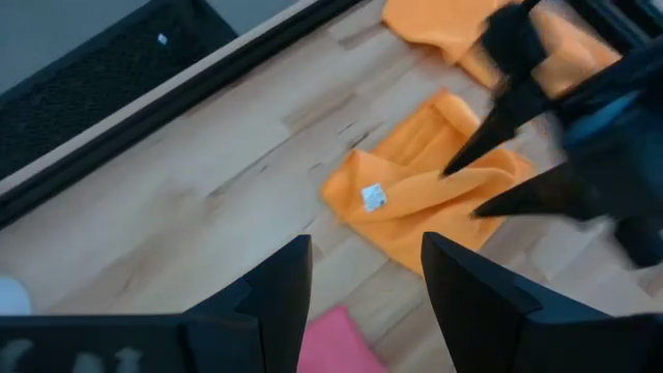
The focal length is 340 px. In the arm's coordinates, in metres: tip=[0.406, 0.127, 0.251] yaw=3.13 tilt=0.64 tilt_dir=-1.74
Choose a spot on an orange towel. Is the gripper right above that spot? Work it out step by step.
Orange towel: pixel (431, 205)
Where the gripper would land: (318, 275)
Gap right in the picture ≈ 0.119 m
Gap up in the picture ≈ 0.071 m
Picture right, in the arm's axes = (cos(yaw), sin(yaw)) = (cos(3.13), sin(3.13)) = (-1.000, 0.012)
Picture up, in the arm's axes = (-sin(yaw), cos(yaw)) = (-0.012, -1.000)
Move = gap right × picture right + gap up × picture up = 0.119 × (-1.000, 0.012) + 0.071 × (-0.012, -1.000) = (-0.120, -0.070) m
Target = tip + move = (0.406, 0.127) + (-0.120, -0.070) = (0.286, 0.057) m
Length of the move = √((-0.120)² + (-0.070)²) = 0.139 m
Lined up (within 0.02 m)? 0.139 ≥ 0.02, so no
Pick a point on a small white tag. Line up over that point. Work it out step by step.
Small white tag: pixel (374, 196)
Where the gripper would land: (318, 275)
Gap right in the picture ≈ 0.057 m
Gap up in the picture ≈ 0.080 m
Picture right, in the arm's axes = (cos(yaw), sin(yaw)) = (cos(3.13), sin(3.13)) = (-1.000, 0.012)
Picture up, in the arm's axes = (-sin(yaw), cos(yaw)) = (-0.012, -1.000)
Move = gap right × picture right + gap up × picture up = 0.057 × (-1.000, 0.012) + 0.080 × (-0.012, -1.000) = (-0.058, -0.079) m
Target = tip + move = (0.406, 0.127) + (-0.058, -0.079) = (0.348, 0.048) m
Length of the move = √((-0.058)² + (-0.079)²) = 0.098 m
Lined up to begin with (within 0.02 m)? 0.098 ≥ 0.02, so no
